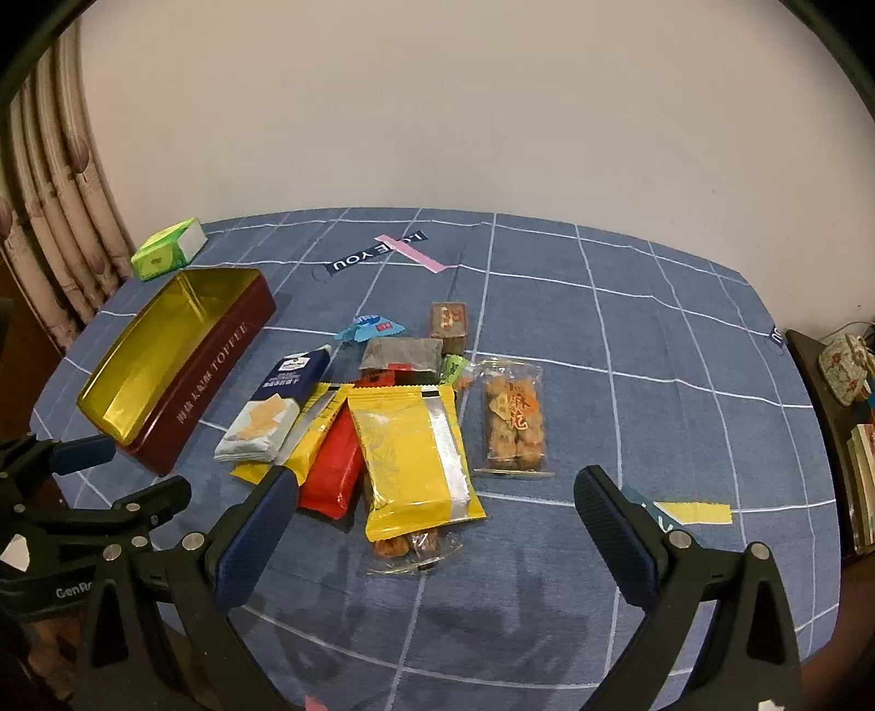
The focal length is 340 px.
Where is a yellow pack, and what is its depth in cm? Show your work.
Pixel: (408, 430)
Edges: (367, 464), (462, 443)
Size in the image = sqrt((462 - 367)^2 + (464 - 443)^2) = 97 px
Actual size ≈ 5.8 cm
Depth = focal length * actual size / size in the image = 340 * 5.8 / 97 = 20.3 cm
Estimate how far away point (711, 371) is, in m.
0.266
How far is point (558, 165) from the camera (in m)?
0.397
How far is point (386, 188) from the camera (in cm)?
48.4
